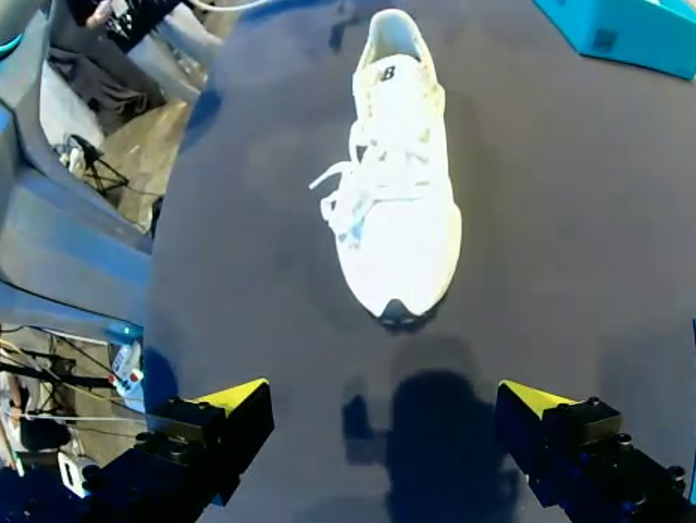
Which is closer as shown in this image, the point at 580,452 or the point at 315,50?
the point at 580,452

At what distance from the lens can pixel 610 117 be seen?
0.865 ft

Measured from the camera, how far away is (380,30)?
0.259 meters

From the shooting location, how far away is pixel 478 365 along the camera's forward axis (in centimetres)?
23.3

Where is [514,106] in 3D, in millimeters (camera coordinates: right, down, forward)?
(190, -186, 301)

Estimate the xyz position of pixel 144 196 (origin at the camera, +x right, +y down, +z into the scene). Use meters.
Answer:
(-1.289, -0.409, 1.643)

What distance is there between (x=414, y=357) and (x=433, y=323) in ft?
0.110

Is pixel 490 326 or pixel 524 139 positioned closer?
pixel 490 326

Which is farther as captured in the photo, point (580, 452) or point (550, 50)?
point (550, 50)

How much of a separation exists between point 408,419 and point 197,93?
1857mm

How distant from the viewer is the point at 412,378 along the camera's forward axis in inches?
9.61

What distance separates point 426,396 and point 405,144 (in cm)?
20.2

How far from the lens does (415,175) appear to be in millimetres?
220

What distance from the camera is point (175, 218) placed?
1.247 feet

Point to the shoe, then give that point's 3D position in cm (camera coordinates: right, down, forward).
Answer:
[398,190], at (3.5, -5.1, 22.0)

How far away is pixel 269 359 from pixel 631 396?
0.347 meters

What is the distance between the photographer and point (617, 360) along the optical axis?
0.193 metres

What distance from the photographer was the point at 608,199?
0.783 ft
